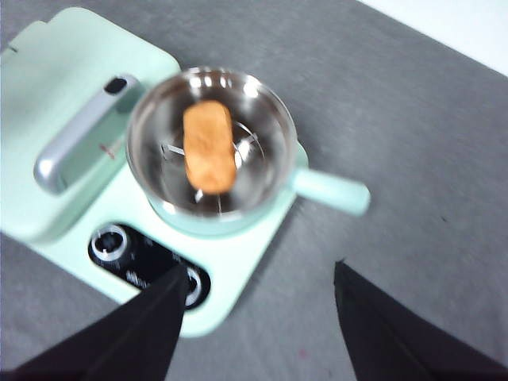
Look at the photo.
Q: If something is placed just left of the orange-brown potato in the picture, is it on the side of the orange-brown potato that faces the pot handle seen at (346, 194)?
A: No.
Q: If this photo were flipped top to bottom, would the pot handle appear to the left or right of the orange-brown potato?
A: Right.
